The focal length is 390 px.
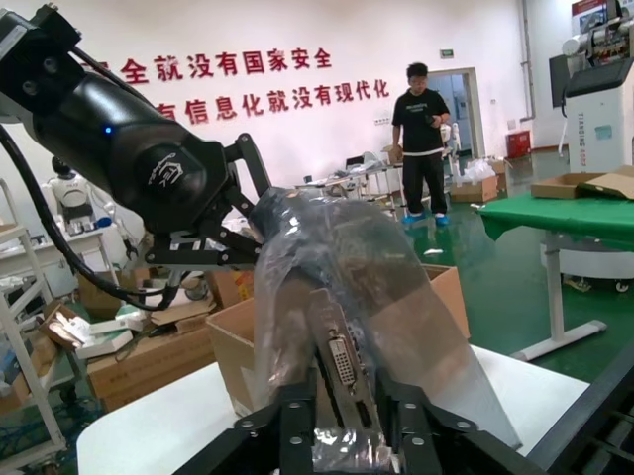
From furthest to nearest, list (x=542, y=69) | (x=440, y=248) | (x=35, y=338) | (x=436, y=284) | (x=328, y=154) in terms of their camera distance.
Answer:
1. (x=542, y=69)
2. (x=328, y=154)
3. (x=440, y=248)
4. (x=35, y=338)
5. (x=436, y=284)

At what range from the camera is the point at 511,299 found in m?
2.306

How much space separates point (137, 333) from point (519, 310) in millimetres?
2041

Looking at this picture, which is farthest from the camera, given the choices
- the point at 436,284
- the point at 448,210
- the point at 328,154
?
the point at 328,154

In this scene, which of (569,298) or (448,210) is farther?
(448,210)

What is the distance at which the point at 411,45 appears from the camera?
21.683 feet

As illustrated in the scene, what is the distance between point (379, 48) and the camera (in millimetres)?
6317

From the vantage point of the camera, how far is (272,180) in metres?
5.674

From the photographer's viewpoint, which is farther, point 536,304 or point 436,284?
point 536,304

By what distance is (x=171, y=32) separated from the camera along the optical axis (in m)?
4.827

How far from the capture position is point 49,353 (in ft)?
5.958

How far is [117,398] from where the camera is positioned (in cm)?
164.9

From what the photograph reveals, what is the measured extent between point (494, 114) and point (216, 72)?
554.1 cm

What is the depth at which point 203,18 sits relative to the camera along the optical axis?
4986 mm

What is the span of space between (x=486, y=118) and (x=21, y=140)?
7.545 meters

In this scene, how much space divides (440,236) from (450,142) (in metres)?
2.241

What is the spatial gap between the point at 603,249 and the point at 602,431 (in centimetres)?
213.9

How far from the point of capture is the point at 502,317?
7.022 feet

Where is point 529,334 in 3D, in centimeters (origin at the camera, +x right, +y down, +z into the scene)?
(104.3, 47.3, 191.0)

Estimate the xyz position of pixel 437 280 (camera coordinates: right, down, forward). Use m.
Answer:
(0.168, 0.058, 0.551)

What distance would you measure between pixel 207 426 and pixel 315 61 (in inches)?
236.13

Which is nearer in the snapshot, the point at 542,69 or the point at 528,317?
the point at 528,317

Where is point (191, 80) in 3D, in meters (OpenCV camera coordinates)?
(-1.658, -2.072, 5.015)
